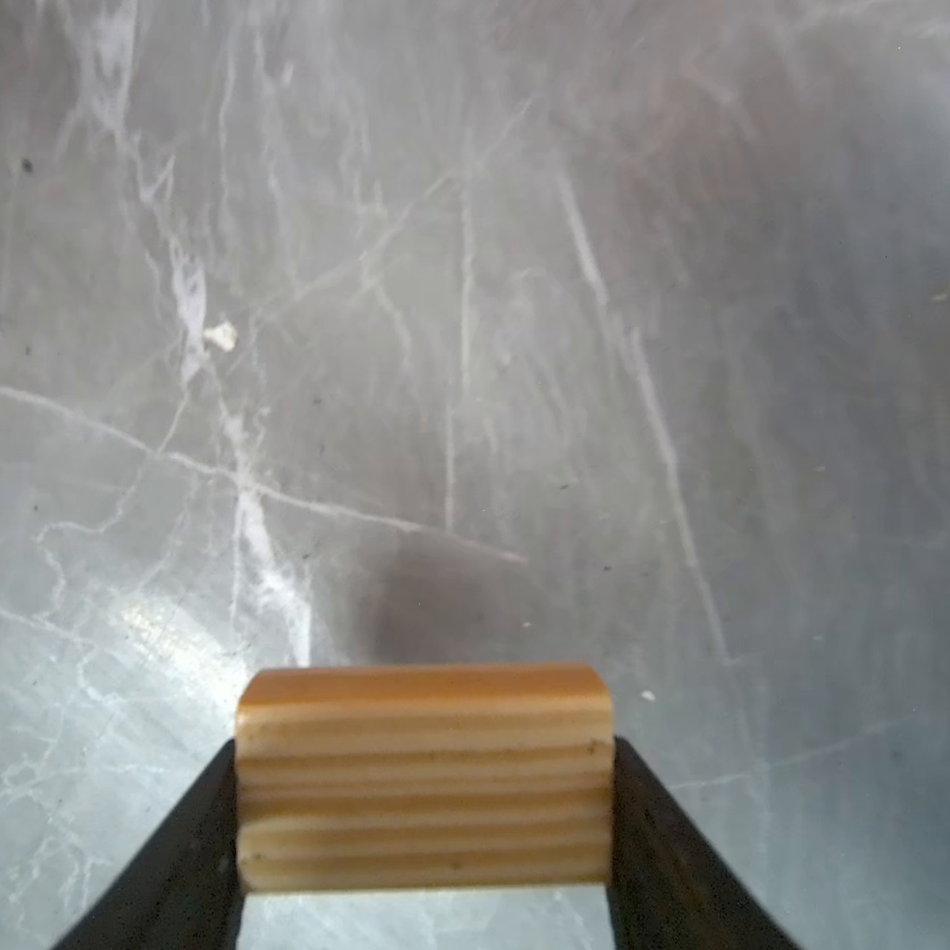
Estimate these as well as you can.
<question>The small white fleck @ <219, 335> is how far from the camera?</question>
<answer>The camera is 13.1 centimetres from the small white fleck @ <219, 335>.</answer>
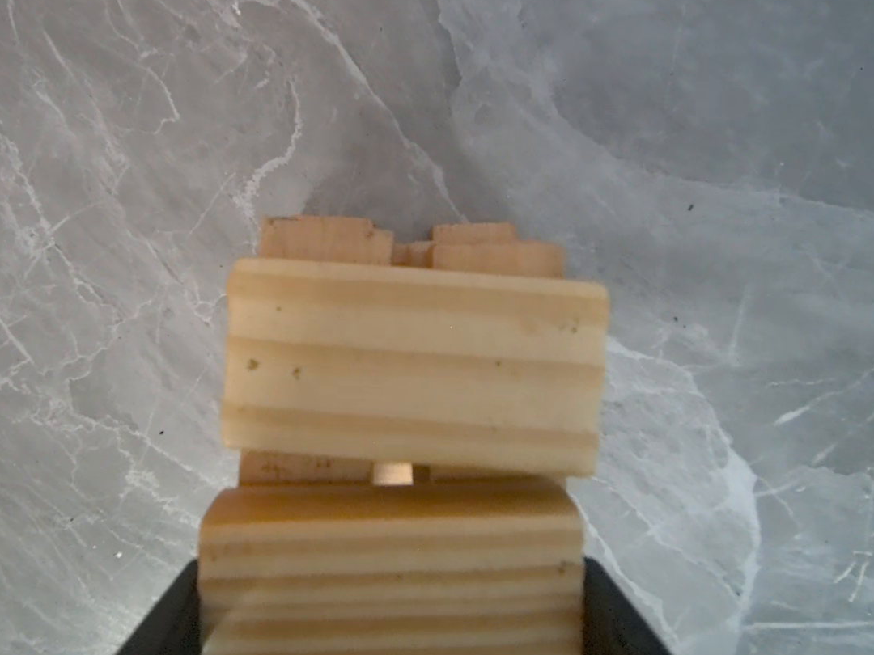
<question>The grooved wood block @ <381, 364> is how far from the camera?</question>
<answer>The camera is 8.6 centimetres from the grooved wood block @ <381, 364>.</answer>
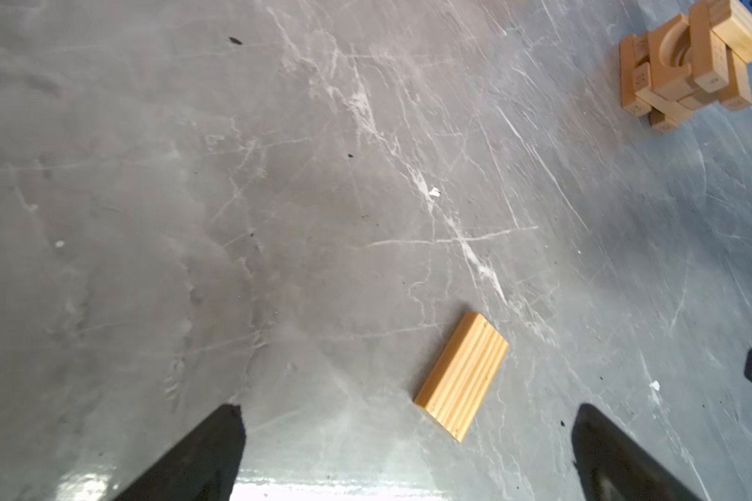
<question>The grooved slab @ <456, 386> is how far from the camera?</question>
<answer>The camera is 19.2 centimetres from the grooved slab @ <456, 386>.</answer>
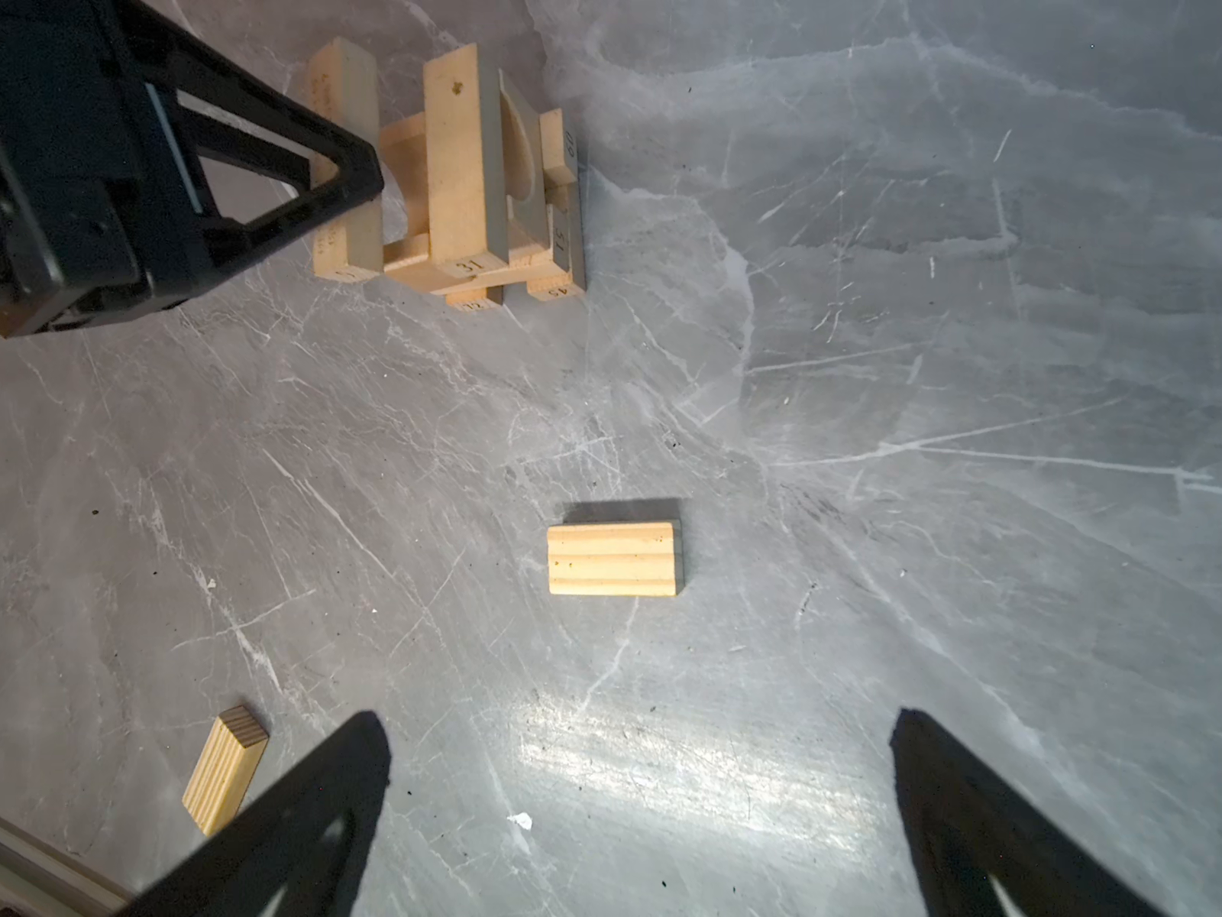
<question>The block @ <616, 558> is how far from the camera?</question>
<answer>The camera is 22.3 centimetres from the block @ <616, 558>.</answer>
